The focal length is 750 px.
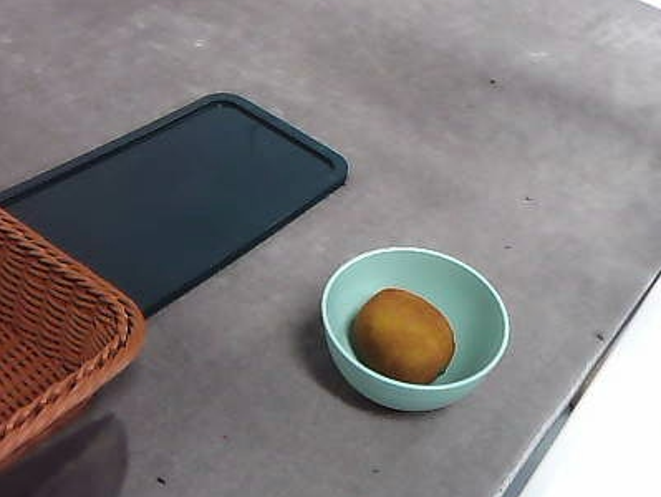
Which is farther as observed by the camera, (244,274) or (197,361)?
(244,274)

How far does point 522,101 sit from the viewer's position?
77.8 cm

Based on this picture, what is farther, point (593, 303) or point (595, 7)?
point (595, 7)

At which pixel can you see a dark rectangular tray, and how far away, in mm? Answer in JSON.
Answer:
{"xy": [173, 196], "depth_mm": 610}

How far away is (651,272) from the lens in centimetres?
60.3

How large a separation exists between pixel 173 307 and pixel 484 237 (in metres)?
0.255

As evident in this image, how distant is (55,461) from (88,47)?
71.8cm

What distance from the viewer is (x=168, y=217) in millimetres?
591

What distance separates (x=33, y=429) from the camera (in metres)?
0.388

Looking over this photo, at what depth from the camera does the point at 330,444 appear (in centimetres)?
46.1

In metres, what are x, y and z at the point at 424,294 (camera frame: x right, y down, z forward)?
(0.066, 0.032, 0.520)

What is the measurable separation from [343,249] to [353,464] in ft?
0.619

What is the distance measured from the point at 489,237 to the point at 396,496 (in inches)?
9.93

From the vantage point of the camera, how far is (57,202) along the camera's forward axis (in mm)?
593

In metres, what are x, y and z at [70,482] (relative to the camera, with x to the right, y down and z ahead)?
(-0.036, 0.032, 0.108)

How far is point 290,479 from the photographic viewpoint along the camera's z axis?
1.451 feet

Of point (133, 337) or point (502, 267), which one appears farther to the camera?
point (502, 267)

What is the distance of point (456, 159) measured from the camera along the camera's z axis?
0.690 meters
